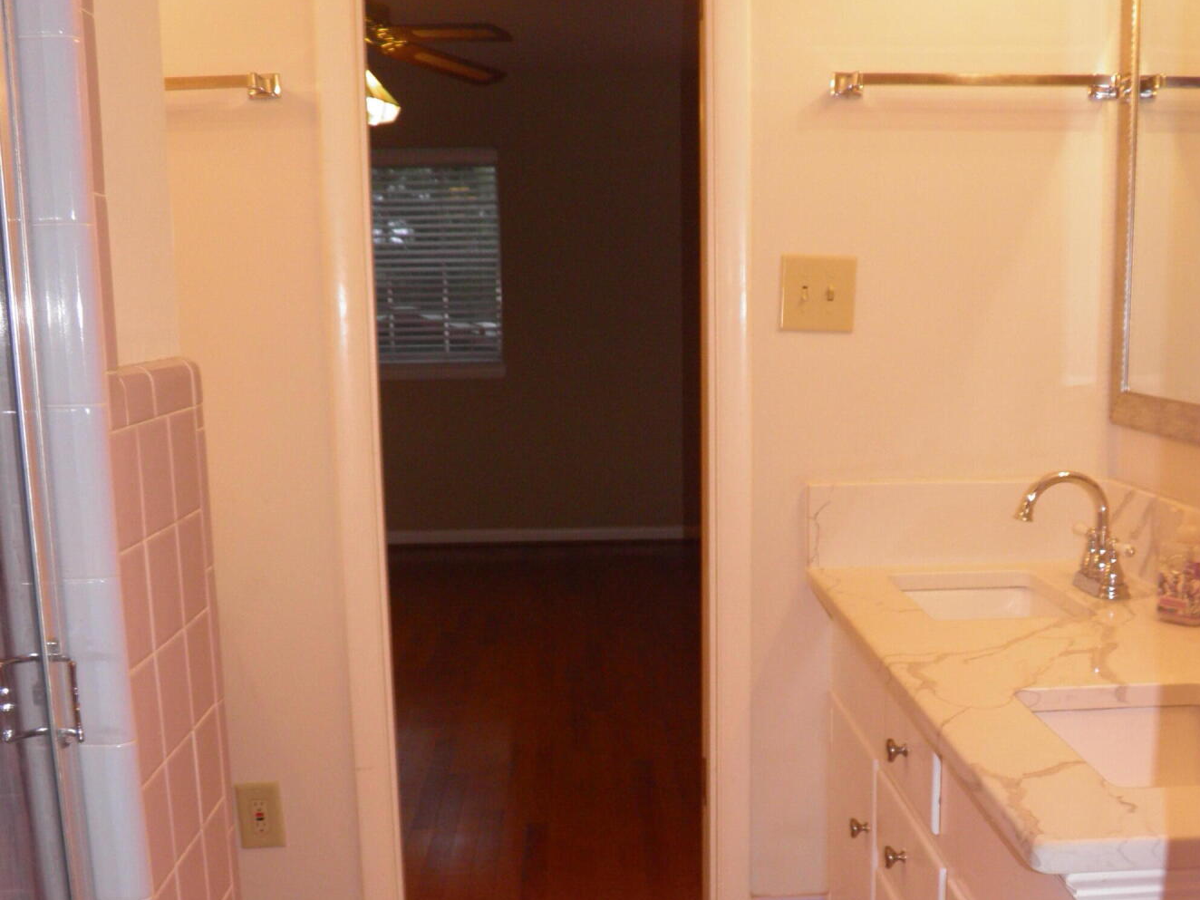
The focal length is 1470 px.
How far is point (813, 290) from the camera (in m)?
2.685
